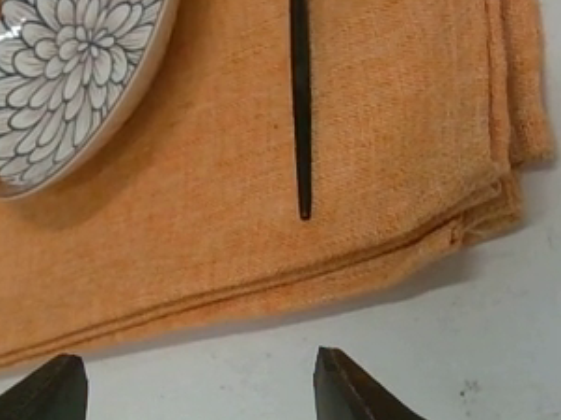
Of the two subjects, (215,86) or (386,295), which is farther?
(215,86)

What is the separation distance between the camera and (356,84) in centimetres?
29.6

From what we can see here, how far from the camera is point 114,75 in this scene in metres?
0.40

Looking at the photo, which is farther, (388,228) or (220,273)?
(220,273)

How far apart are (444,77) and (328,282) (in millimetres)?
83

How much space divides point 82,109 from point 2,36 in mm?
107

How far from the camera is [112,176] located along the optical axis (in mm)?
387

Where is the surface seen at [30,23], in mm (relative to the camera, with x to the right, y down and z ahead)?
(-160, -119, 471)

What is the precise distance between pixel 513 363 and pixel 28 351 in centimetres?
25.2

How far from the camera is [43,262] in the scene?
16.00 inches

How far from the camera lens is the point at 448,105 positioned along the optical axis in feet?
0.81

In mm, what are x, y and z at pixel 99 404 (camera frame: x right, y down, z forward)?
(-90, 97, 357)

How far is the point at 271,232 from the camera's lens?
298mm

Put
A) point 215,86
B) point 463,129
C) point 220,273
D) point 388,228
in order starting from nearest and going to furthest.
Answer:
point 463,129 < point 388,228 < point 220,273 < point 215,86

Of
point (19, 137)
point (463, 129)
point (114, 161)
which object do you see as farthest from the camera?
point (19, 137)

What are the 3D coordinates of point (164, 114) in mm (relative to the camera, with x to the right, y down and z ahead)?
(-58, -47, 373)

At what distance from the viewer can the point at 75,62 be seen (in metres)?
0.43

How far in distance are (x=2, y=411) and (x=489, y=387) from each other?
17.7 cm

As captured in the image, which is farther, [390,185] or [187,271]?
[187,271]

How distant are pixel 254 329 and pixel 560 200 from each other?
0.429ft

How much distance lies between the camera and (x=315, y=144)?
30.1cm

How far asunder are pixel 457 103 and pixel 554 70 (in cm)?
4.1

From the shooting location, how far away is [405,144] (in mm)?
266
